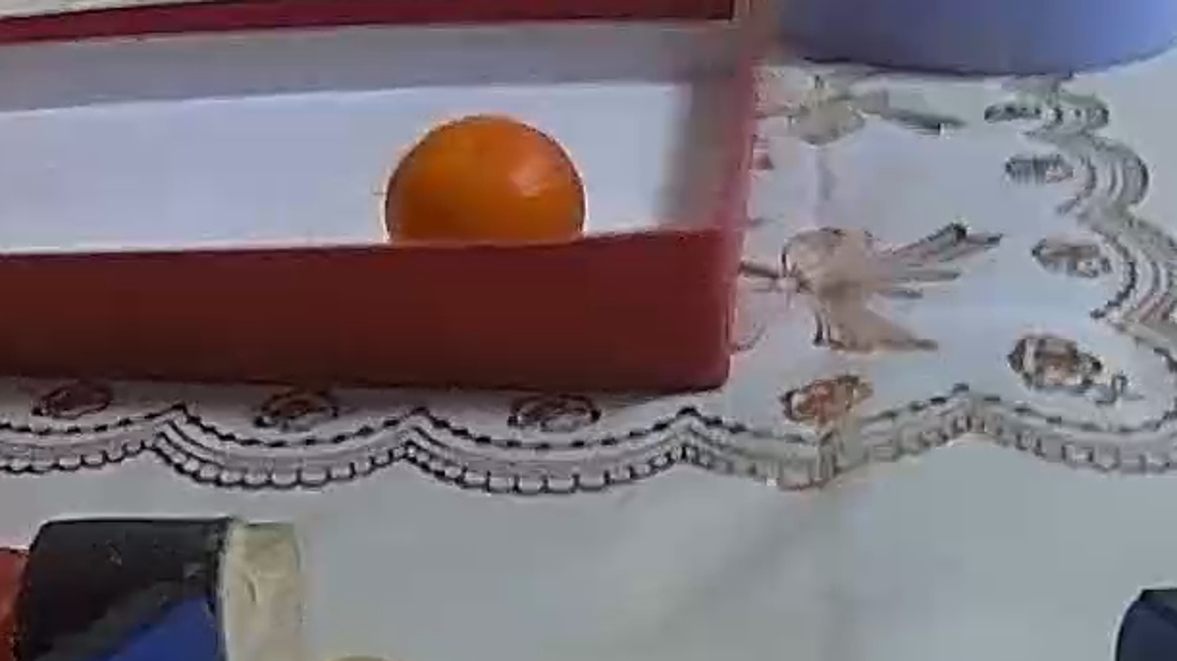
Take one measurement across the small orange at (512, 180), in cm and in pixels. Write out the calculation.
Actual span ≈ 4.3 cm
Endpoints: (388, 180), (582, 180)
Span in the image = 582 - 388 = 194 px
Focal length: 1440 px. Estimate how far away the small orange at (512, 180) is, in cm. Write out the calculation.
Distance = focal length × actual span / span in the image = 1440 × 4.3 / 194 = 31.9 cm
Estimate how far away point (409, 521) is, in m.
0.25
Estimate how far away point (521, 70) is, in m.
0.45
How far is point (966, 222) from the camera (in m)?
0.34
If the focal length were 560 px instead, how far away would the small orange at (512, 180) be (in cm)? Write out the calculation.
Distance = focal length × actual span / span in the image = 560 × 4.3 / 194 = 12.4 cm
